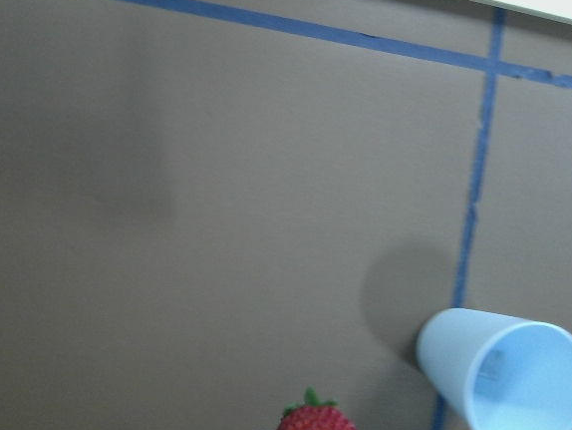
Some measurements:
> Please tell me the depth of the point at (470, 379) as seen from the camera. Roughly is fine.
254 mm
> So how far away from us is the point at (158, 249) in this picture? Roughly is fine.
302 mm
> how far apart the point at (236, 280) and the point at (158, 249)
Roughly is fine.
55 mm
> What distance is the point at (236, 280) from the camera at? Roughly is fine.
311 mm
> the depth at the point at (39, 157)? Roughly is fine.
288 mm
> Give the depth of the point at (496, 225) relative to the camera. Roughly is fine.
343 mm
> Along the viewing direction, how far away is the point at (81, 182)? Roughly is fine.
293 mm
